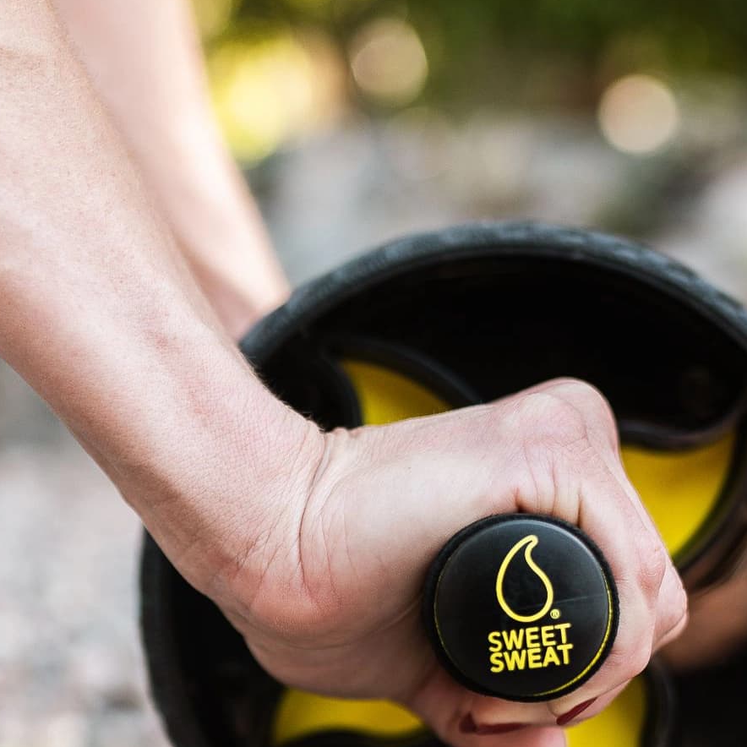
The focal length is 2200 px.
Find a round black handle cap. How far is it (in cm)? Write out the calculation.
Position in the image: (521, 608)
Edge pixels: (430, 578), (613, 639)
Apparent span = √((613 - 430)² + (639 - 578)²) = 193 px
Physical span ≈ 4.3 cm
Depth = focal length × physical span / apparent span = 2200 × 4.3 / 193 = 49.0 cm
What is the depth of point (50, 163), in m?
0.48
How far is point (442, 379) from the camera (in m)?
0.58
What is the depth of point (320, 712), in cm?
58.1
